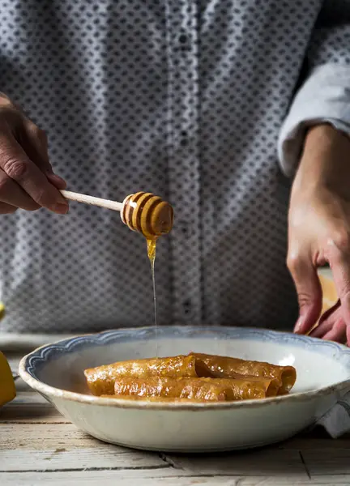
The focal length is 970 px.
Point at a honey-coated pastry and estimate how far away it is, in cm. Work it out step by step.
Position in the image: (195, 388)
Edge pixels: (114, 386), (276, 390)
Size in the image = √((276 - 114)² + (390 - 386)²) = 162 px
Physical size ≈ 10.7 cm
Depth = focal length × physical size / size in the image = 970 × 10.7 / 162 = 64.1 cm
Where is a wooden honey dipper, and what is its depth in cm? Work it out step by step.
Position in the image: (135, 211)
Edge pixels: (60, 191), (172, 222)
Size in the image = √((172 - 60)² + (222 - 191)²) = 116 px
Physical size ≈ 8.1 cm
Depth = focal length × physical size / size in the image = 970 × 8.1 / 116 = 67.7 cm
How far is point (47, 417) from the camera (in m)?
0.671
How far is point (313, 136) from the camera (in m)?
0.903
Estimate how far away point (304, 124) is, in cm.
91.7
